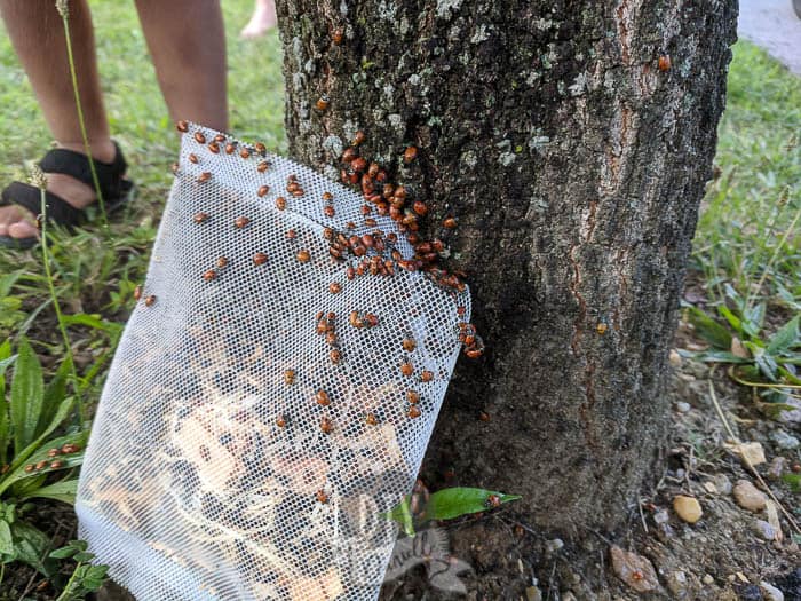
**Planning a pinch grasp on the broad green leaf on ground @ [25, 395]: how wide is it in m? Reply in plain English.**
The broad green leaf on ground @ [25, 395] has a width of 0.018 m.

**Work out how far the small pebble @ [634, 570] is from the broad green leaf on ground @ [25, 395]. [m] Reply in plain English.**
The distance from the small pebble @ [634, 570] to the broad green leaf on ground @ [25, 395] is 0.357 m.

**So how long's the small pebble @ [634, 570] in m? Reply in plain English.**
End to end, the small pebble @ [634, 570] spans about 0.034 m.

